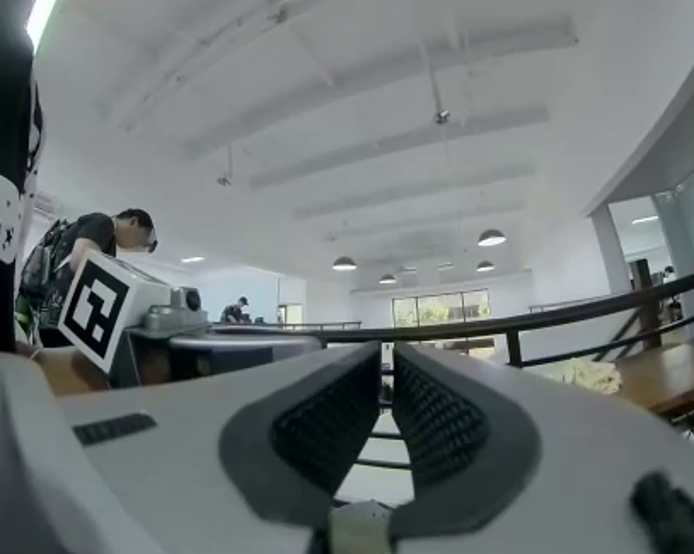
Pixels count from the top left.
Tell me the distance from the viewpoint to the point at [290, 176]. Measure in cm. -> 471.7 cm.
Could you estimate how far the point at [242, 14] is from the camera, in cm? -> 150.9 cm.
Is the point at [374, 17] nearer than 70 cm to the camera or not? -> No.
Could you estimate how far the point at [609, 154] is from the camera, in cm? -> 165.6 cm.
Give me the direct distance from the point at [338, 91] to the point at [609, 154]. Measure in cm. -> 325.8 cm.
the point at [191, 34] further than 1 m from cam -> Yes.
